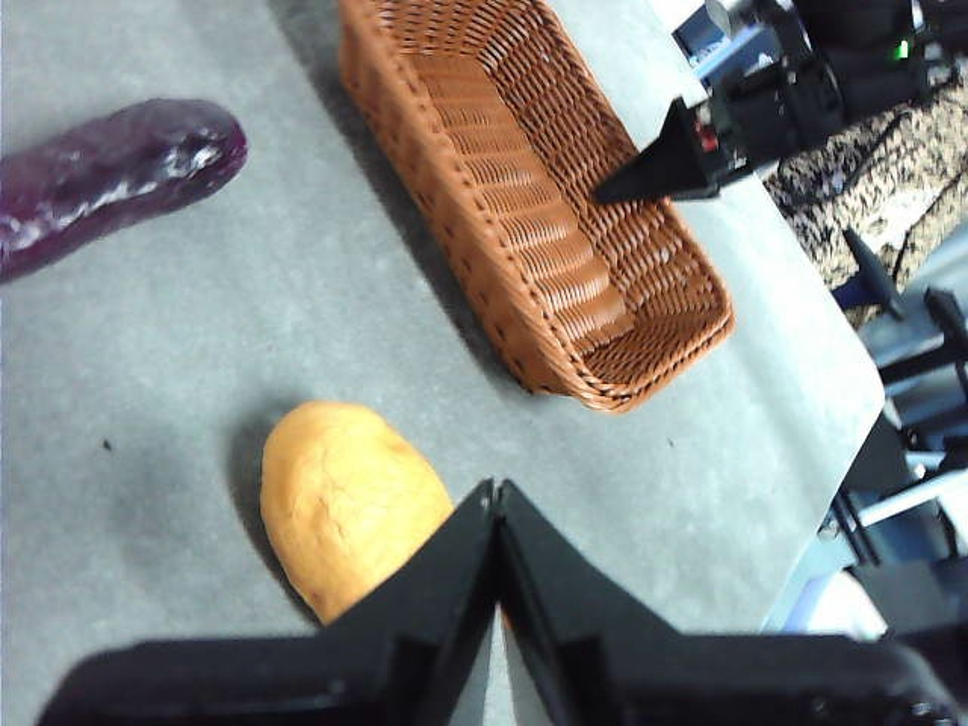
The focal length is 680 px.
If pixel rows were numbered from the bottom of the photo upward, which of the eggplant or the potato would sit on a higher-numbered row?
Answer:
the eggplant
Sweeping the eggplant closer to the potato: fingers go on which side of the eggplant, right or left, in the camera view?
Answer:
left
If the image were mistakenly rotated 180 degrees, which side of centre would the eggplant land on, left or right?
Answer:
right
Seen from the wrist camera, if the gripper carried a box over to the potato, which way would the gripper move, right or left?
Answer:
left
